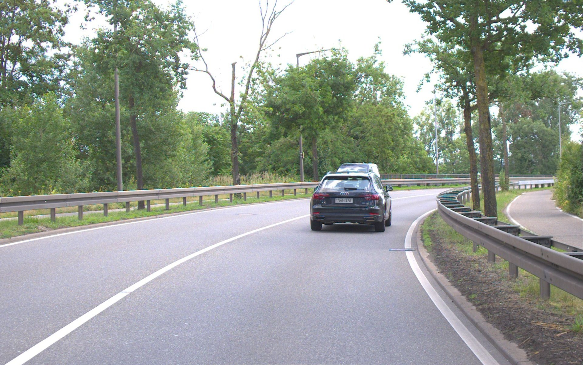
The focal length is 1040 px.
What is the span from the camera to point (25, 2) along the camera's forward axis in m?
60.6

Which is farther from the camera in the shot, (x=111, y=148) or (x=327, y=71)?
(x=327, y=71)

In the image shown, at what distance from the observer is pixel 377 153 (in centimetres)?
7463

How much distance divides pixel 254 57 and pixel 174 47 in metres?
11.6

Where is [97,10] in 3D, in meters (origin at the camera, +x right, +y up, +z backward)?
(-6.26, 5.45, -33.93)

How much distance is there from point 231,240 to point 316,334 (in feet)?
37.9

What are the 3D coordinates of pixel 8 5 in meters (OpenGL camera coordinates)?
(-16.94, 10.35, -62.75)

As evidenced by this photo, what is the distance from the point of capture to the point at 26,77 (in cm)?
6236

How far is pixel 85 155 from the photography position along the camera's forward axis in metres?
47.6

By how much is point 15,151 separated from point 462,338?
136 ft

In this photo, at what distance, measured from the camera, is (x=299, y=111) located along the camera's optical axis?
55.0 meters

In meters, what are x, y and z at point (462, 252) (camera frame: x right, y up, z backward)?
(2.86, -1.20, -17.22)

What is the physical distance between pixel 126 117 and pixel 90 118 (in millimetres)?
7491

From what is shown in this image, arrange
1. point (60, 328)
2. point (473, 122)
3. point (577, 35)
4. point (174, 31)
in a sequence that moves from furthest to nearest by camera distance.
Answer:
1. point (174, 31)
2. point (473, 122)
3. point (577, 35)
4. point (60, 328)

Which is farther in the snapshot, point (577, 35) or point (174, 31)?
point (174, 31)

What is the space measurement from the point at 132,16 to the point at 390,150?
42.7m

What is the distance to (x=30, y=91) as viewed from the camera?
58896 mm

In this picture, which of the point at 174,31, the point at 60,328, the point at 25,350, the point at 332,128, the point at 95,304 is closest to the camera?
the point at 25,350

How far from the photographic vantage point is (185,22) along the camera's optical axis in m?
34.2

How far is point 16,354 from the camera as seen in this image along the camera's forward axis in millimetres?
8225

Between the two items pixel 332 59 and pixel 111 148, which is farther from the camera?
pixel 332 59

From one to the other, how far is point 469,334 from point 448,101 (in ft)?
75.9

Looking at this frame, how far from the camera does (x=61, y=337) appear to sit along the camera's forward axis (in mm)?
8972
